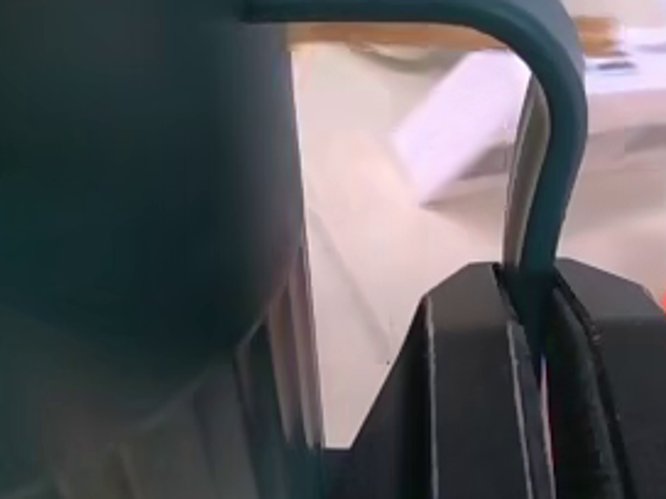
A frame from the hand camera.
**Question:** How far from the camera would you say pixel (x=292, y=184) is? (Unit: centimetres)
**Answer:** Somewhere near 9.3 centimetres.

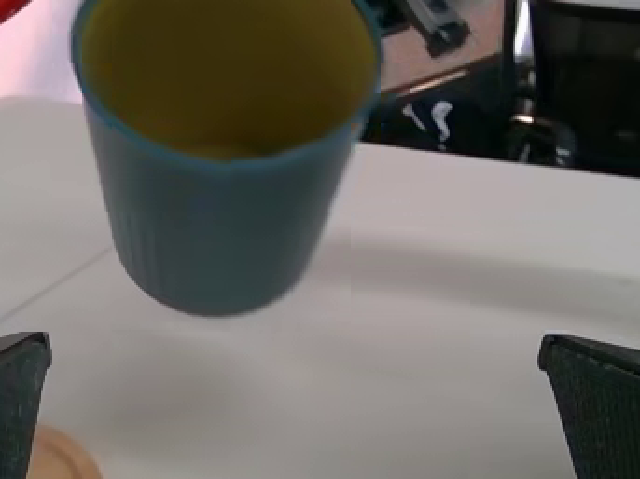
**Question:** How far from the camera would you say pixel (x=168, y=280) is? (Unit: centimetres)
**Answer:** Somewhere near 23.6 centimetres.

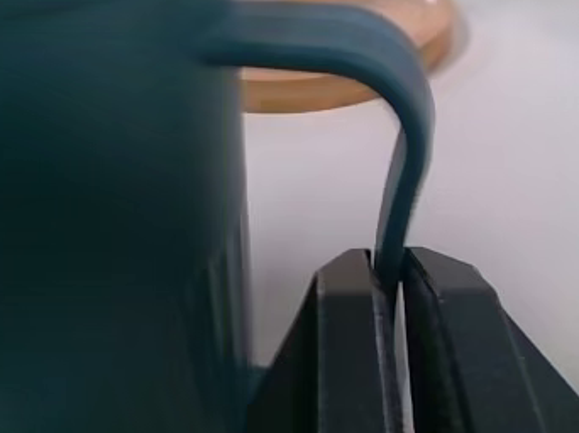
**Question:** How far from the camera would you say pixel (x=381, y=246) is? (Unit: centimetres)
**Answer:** Somewhere near 8.7 centimetres.

